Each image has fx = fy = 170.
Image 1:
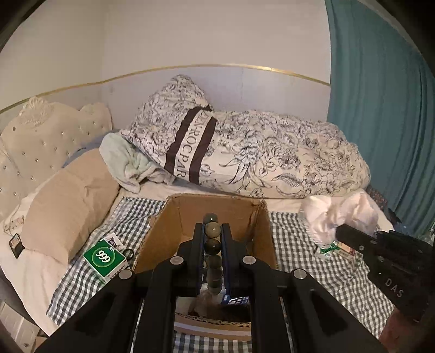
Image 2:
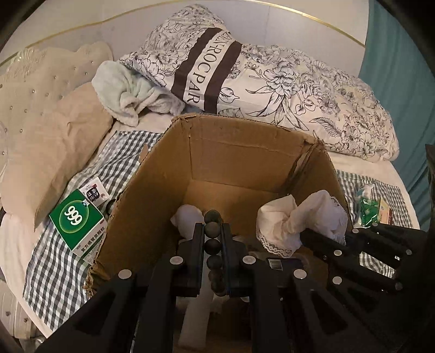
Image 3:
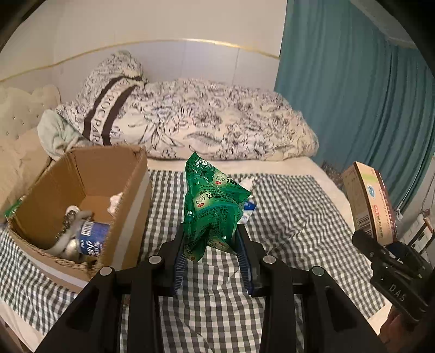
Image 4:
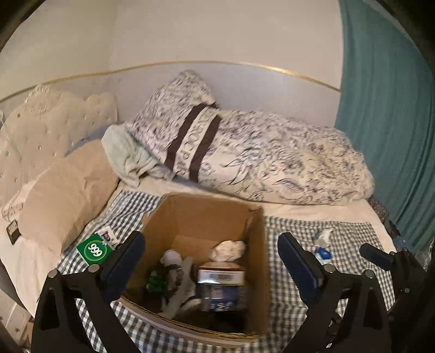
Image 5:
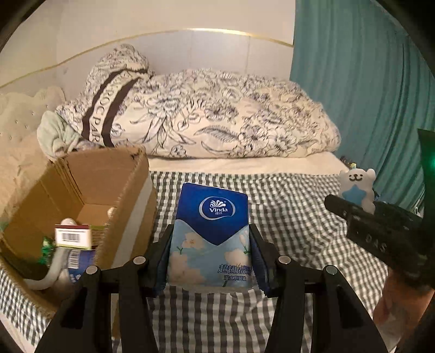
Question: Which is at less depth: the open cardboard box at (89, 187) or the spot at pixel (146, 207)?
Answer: The spot at pixel (146, 207), it seems.

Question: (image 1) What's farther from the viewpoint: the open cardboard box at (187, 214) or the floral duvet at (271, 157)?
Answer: The floral duvet, by depth.

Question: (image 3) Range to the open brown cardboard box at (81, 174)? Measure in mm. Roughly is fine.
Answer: 347 mm or so.

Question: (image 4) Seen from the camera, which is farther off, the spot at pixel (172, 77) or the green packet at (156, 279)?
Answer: Probably the spot at pixel (172, 77).

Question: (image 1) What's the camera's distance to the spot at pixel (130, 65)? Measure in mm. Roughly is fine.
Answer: Close to 1073 mm.

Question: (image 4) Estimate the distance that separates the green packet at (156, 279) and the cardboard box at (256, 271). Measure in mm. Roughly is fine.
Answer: It's about 197 mm.

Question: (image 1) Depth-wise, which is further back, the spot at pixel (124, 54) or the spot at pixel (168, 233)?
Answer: The spot at pixel (124, 54) is farther.

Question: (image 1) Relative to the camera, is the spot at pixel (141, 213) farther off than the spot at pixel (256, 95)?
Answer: No

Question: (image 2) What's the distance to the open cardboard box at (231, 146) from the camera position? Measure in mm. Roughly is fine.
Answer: Roughly 262 mm.

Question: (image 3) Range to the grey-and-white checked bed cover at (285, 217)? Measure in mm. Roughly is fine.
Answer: Its depth is about 417 mm.

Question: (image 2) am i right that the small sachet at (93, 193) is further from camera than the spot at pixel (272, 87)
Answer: No

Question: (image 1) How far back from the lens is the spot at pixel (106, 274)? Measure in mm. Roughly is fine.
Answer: 266 mm, roughly.

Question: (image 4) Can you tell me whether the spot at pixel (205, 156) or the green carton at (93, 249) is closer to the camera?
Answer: The green carton at (93, 249) is nearer.

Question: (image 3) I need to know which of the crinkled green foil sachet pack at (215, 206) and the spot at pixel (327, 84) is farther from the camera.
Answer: Probably the spot at pixel (327, 84).

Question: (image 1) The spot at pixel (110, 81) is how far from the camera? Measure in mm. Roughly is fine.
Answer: The spot at pixel (110, 81) sits about 1161 mm away.

